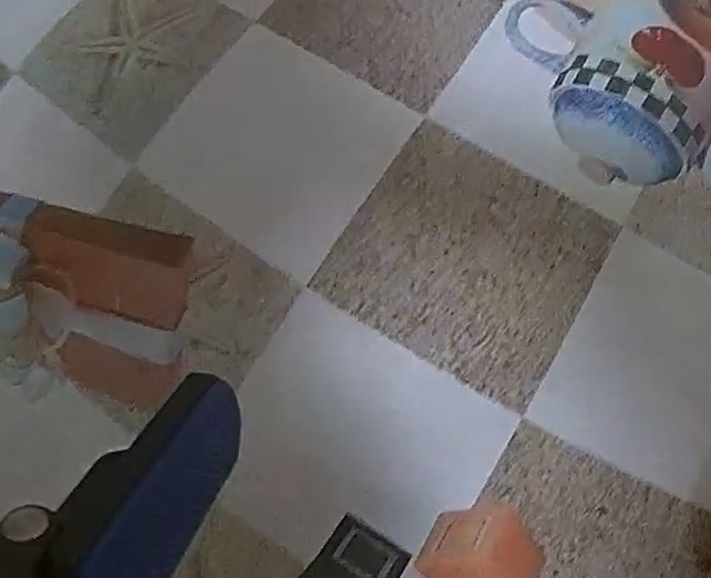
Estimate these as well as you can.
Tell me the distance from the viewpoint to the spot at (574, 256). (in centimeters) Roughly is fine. Approx. 18 cm
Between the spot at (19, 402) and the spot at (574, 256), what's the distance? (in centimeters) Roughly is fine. Approx. 17 cm
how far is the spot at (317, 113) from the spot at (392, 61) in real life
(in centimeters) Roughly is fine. Approx. 3 cm
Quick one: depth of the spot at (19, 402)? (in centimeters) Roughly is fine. Approx. 18 cm
